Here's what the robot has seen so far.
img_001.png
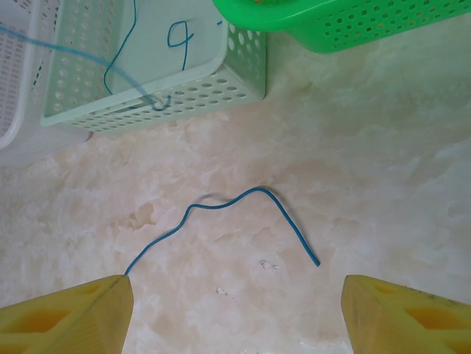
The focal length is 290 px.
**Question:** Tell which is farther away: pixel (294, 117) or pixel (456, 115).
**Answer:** Pixel (294, 117).

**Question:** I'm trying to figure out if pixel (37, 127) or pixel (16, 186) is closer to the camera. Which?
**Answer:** Pixel (37, 127).

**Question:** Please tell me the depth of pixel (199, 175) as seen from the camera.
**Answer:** ~29.3 centimetres.

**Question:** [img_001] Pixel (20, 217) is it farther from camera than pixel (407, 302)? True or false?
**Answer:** True.

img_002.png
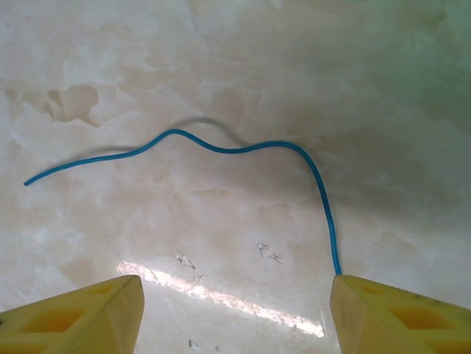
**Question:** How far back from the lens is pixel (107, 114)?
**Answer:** ~18.9 centimetres.

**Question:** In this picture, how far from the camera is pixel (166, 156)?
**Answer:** ~18.2 centimetres.

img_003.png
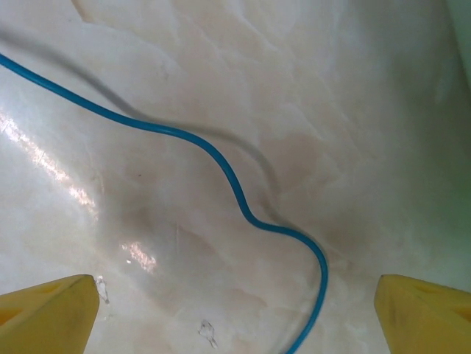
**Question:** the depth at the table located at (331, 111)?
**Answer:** ~11.2 centimetres.

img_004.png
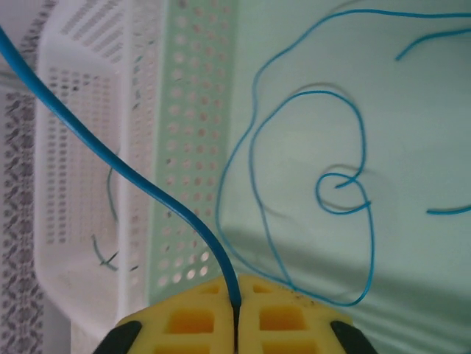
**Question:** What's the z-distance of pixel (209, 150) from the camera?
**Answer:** ~27.5 centimetres.

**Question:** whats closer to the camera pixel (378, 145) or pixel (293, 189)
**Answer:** Pixel (378, 145).

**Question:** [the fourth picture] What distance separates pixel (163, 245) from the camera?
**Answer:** ~24.9 centimetres.

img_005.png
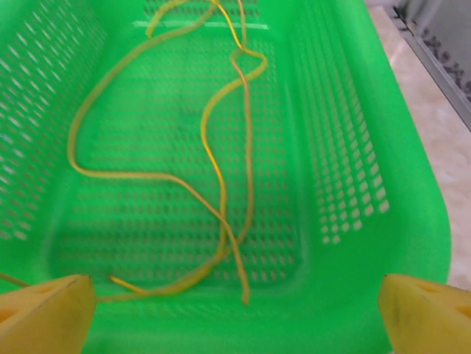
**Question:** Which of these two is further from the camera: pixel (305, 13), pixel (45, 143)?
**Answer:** Pixel (305, 13).

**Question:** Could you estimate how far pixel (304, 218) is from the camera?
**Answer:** ~21.5 centimetres.

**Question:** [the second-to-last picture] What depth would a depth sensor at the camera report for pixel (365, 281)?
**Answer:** ~20.0 centimetres.

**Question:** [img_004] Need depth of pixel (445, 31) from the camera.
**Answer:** ~17.0 centimetres.

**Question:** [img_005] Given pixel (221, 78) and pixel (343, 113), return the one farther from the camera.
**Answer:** Pixel (221, 78).

